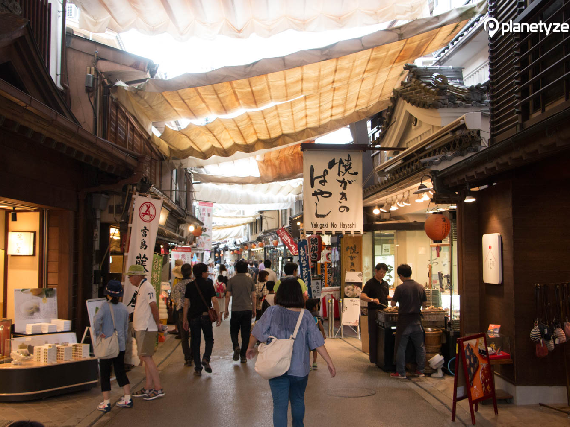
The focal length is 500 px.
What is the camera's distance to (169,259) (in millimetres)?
21947

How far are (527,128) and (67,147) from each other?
619cm

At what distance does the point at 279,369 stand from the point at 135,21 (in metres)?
6.31

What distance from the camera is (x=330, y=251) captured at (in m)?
18.2

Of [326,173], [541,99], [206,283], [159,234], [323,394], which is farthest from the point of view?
[159,234]

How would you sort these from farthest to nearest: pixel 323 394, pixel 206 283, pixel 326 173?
pixel 326 173
pixel 206 283
pixel 323 394

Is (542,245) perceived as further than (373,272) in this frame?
No

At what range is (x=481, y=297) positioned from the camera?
8.12 m

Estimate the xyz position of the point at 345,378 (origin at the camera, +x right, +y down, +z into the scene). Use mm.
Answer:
(1053, 2892, 8711)

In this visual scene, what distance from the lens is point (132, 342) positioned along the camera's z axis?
8883 mm

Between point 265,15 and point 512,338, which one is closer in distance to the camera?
point 512,338

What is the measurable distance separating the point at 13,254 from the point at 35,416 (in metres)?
3.17

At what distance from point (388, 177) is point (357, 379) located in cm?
600

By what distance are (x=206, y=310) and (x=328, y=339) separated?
5090 mm

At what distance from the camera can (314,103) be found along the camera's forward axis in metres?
11.5

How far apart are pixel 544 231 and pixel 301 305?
3890mm

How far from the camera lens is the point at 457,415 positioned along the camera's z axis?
6642 millimetres

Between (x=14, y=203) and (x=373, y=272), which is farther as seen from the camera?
(x=373, y=272)

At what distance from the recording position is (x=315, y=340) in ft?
17.2

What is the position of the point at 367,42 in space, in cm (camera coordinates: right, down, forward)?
(143, -296, 860)

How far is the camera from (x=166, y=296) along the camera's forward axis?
48.3 feet

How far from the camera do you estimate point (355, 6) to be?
28.0 feet

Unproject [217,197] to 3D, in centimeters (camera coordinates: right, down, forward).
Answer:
(-288, -69, 2124)
